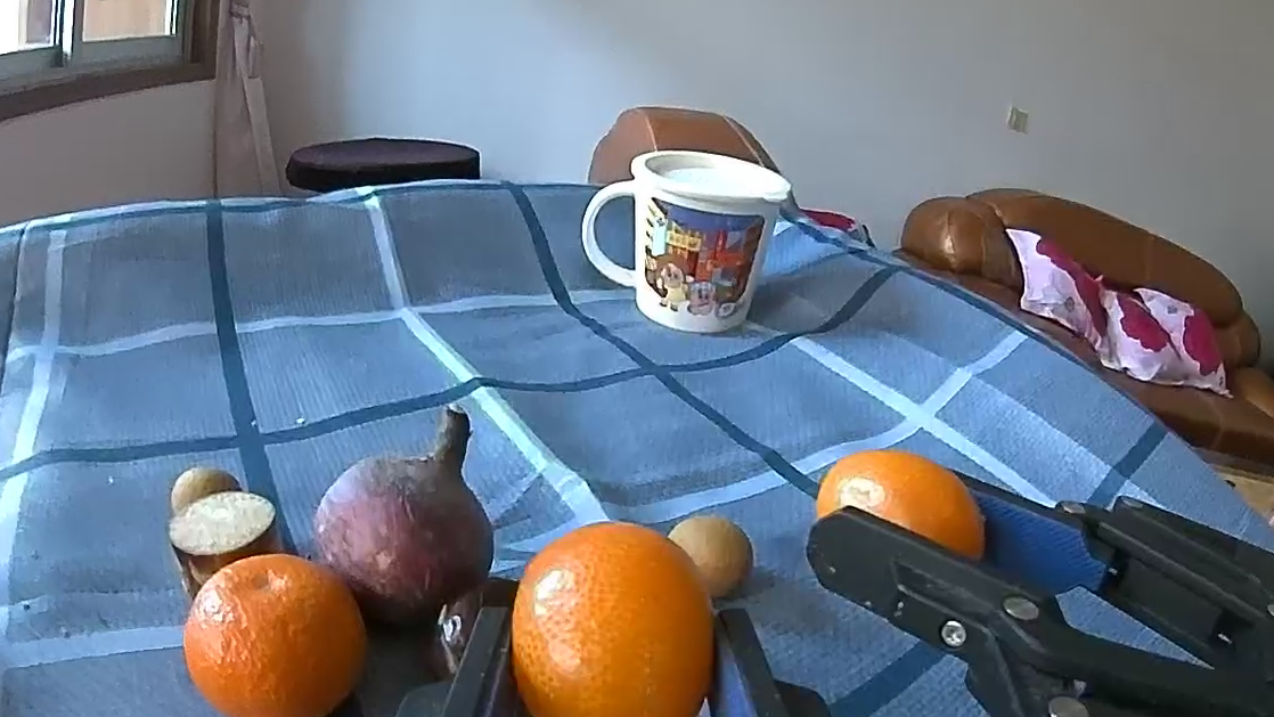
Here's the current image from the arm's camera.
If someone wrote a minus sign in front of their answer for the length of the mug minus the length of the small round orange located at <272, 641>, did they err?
Yes
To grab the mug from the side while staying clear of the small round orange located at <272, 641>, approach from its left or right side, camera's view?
Right
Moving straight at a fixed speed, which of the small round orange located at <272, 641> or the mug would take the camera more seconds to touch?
The mug
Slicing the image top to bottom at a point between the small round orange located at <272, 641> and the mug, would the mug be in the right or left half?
Right
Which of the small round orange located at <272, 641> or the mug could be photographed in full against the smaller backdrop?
The small round orange
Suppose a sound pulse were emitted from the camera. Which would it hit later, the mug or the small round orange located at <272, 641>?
The mug
